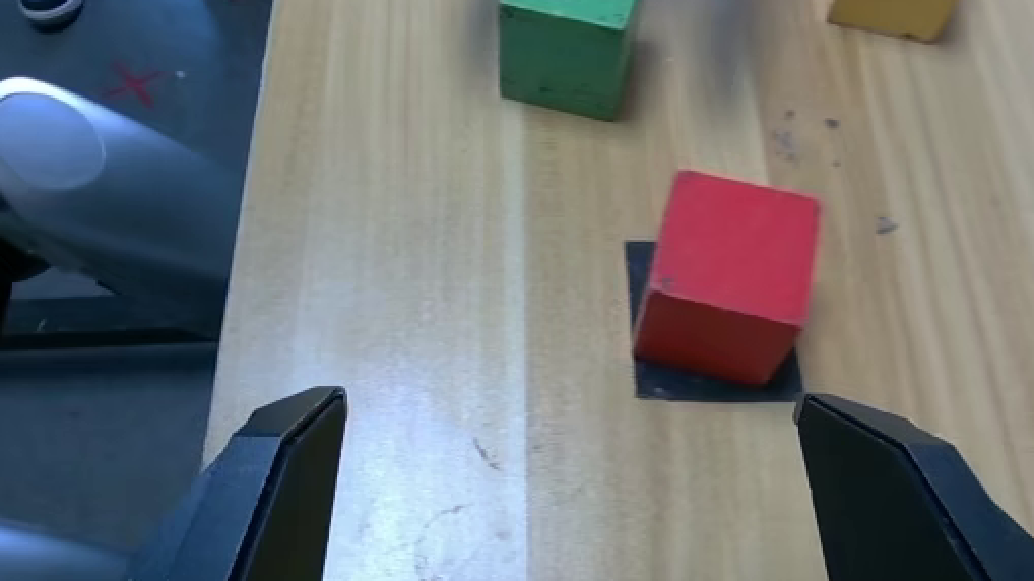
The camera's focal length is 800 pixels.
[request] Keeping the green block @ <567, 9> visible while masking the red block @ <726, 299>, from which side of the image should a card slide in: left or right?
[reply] right
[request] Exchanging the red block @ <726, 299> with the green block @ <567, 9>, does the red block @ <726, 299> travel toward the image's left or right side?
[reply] left
